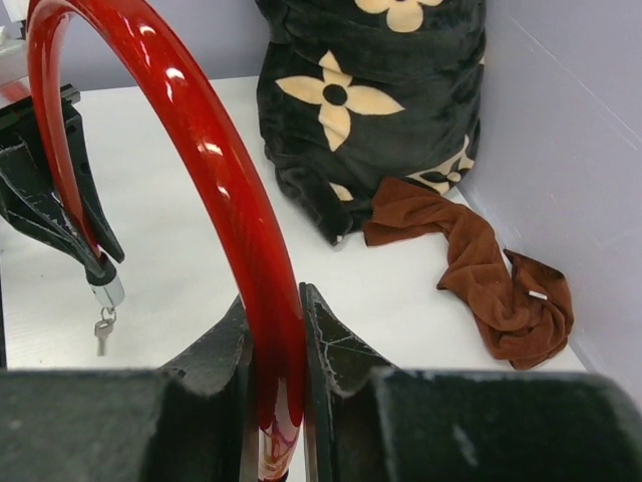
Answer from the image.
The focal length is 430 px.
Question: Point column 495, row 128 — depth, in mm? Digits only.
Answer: 720

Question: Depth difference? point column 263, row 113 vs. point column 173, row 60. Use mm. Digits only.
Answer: 565

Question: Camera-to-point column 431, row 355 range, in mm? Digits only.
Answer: 582

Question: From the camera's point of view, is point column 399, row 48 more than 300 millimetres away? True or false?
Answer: true

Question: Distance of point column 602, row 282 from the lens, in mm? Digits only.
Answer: 622

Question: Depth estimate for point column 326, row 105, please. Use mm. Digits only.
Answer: 613

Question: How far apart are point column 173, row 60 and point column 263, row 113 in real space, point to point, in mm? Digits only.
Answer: 590

